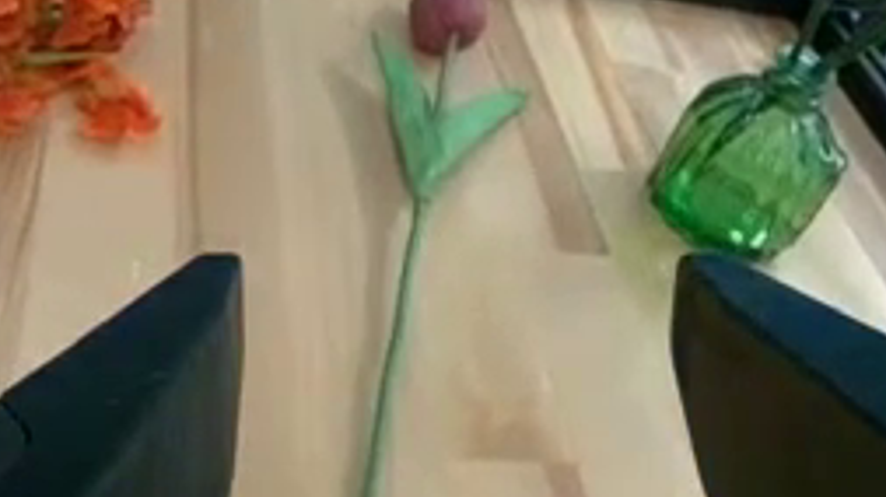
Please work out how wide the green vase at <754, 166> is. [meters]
0.076 m.
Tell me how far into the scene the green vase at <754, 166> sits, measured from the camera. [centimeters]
45.5 cm.
